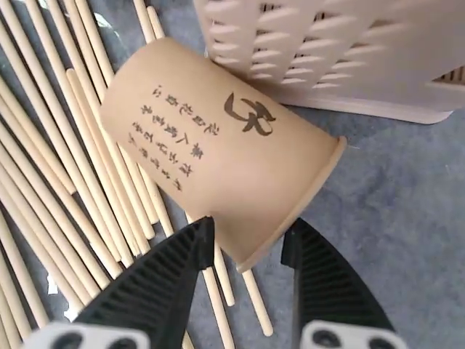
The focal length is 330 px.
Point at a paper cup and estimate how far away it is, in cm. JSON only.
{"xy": [219, 161], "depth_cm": 12.3}
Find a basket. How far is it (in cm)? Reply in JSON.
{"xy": [327, 51], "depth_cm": 11.6}
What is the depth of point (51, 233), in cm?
18.3
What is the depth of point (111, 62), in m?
0.190
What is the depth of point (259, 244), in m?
0.119
